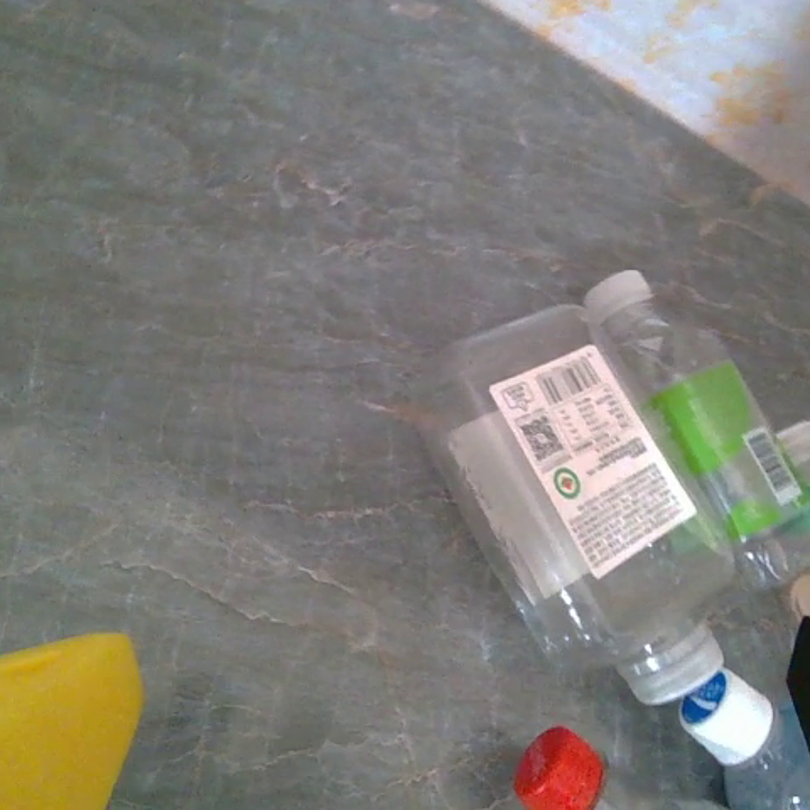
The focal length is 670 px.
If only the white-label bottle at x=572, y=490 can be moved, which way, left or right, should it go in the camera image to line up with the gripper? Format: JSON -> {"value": "left"}
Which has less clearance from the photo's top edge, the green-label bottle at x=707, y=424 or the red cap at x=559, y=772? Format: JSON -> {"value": "the green-label bottle"}
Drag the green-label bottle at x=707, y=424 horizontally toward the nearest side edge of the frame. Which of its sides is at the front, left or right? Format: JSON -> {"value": "right"}
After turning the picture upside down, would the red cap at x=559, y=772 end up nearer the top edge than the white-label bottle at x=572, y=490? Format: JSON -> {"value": "yes"}
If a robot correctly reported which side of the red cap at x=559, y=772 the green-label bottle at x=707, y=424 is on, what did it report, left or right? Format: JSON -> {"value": "right"}
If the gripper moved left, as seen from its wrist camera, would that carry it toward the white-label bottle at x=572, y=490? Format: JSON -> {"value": "no"}
